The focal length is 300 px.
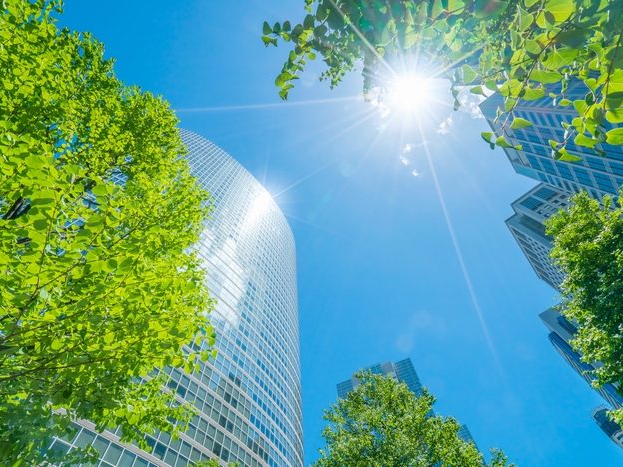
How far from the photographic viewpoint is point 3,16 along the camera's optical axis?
5.55 meters

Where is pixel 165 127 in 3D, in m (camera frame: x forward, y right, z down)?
(9.65, -4.85, -3.49)

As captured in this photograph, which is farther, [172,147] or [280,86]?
[172,147]

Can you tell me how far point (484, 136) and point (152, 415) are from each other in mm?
6884

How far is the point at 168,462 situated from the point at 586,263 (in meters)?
32.3

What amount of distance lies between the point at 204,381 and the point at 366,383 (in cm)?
2672

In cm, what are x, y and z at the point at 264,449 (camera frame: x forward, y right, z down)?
(3774, -614, 2752)

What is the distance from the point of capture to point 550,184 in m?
69.4

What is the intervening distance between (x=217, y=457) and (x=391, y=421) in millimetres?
26925

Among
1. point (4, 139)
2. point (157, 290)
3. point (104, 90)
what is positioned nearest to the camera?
point (4, 139)

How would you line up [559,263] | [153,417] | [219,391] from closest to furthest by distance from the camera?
[153,417] < [559,263] < [219,391]

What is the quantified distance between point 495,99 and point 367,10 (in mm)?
78963

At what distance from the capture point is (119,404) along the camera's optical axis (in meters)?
3.74

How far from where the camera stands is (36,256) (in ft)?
9.29

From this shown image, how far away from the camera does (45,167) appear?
3283mm

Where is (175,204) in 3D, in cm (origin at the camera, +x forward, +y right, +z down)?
(732, -343, -72)

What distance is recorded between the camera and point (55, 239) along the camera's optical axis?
3.28 meters

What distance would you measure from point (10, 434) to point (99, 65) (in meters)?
10.5

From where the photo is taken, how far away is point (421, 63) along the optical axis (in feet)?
12.3

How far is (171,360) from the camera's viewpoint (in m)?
3.90

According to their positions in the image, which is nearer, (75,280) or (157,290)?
(75,280)

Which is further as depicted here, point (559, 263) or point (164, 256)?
point (559, 263)

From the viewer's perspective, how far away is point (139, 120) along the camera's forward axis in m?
9.08
